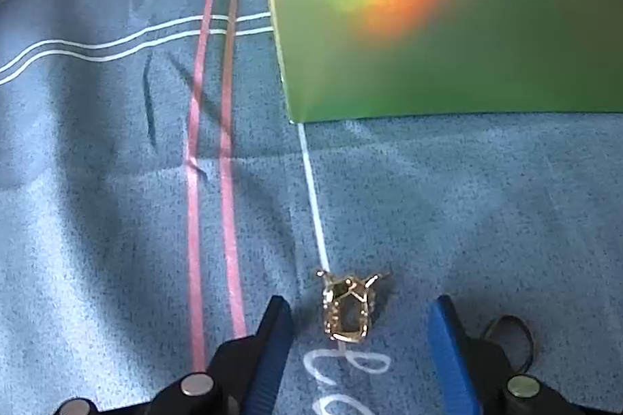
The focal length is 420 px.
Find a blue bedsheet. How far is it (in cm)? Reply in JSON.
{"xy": [94, 197], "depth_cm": 14.8}
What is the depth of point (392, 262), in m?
0.138
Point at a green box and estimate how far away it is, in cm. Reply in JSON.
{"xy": [519, 28], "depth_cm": 12.8}
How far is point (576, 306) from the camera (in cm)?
12.9
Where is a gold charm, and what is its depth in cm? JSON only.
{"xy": [348, 296], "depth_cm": 13.1}
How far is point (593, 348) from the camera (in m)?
0.121
